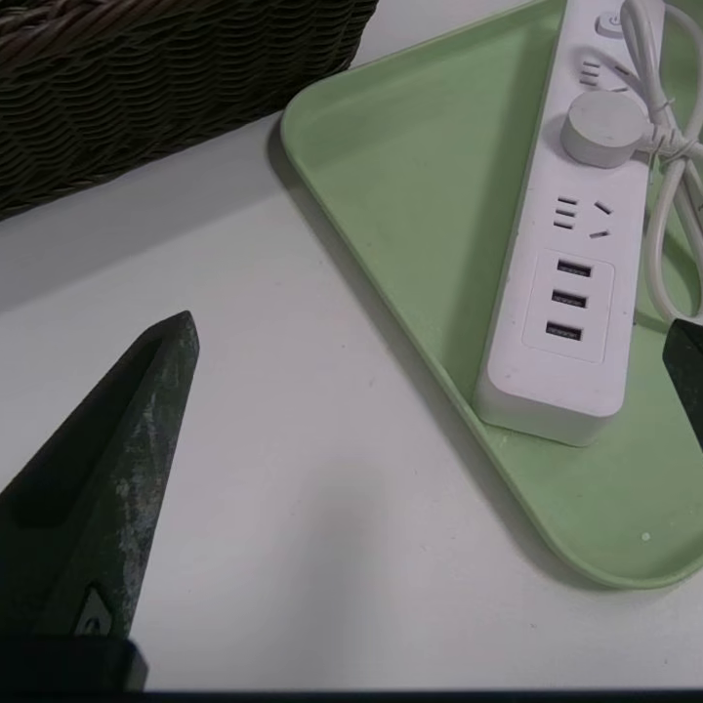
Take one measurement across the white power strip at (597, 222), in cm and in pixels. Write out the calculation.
Actual span ≈ 4.8 cm
Edges: (520, 205), (641, 232)
Apparent span = √((641 - 520)² + (232 - 205)²) = 124 px
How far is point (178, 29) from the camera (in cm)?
23.1
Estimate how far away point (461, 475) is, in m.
0.234
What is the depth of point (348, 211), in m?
0.285
